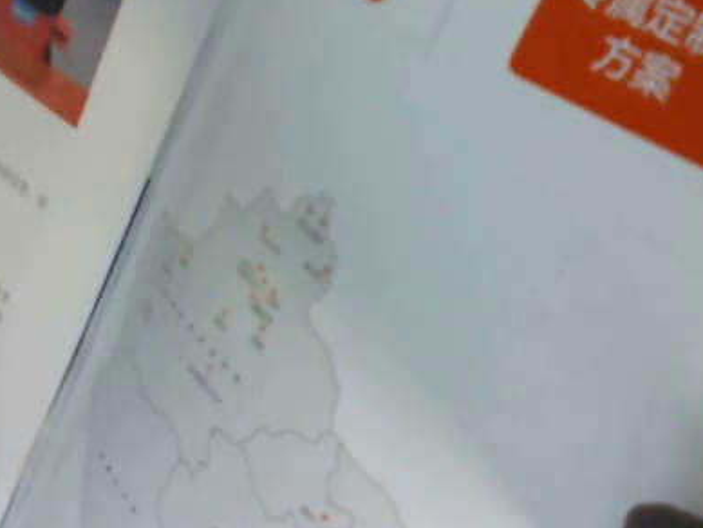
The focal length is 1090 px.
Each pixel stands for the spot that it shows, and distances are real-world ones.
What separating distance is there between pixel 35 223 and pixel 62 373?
0.033 meters

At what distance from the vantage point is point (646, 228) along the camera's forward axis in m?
0.146

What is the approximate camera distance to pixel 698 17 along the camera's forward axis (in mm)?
145

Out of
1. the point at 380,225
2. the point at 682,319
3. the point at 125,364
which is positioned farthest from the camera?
the point at 125,364

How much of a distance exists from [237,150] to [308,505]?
0.063m

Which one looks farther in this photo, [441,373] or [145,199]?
[145,199]

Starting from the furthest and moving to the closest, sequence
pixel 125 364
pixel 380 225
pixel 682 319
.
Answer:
pixel 125 364
pixel 380 225
pixel 682 319

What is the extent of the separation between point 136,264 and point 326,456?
2.33 inches

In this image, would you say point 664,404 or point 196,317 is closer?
point 664,404

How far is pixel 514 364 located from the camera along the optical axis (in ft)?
0.511

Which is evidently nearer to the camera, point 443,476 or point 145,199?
point 443,476

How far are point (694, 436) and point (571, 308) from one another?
23mm

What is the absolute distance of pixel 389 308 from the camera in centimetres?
17.0

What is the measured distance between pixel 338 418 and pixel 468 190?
0.042 metres

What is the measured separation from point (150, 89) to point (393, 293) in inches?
2.78

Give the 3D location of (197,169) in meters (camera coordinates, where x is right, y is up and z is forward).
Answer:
(-0.028, 0.017, 0.200)

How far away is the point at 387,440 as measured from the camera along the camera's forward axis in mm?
168

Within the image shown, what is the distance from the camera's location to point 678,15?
14.7 cm

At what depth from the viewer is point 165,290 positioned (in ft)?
0.669

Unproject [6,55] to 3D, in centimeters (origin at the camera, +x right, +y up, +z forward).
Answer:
(-7.6, 4.6, 23.7)

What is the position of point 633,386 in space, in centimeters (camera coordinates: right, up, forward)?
(3.6, -1.6, 14.5)

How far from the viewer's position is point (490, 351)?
15.8 centimetres

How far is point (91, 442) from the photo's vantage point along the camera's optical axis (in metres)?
0.216
